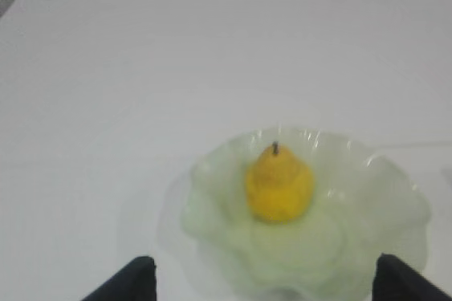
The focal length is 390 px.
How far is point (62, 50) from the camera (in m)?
0.662
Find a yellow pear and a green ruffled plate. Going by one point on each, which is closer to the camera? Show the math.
Yellow pear: pixel (277, 185), depth ≈ 35.9 cm
Green ruffled plate: pixel (352, 217), depth ≈ 41.8 cm
Comparison: 35.9 < 41.8
Closer to the camera: yellow pear
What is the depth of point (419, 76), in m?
0.669
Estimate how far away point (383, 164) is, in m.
0.411
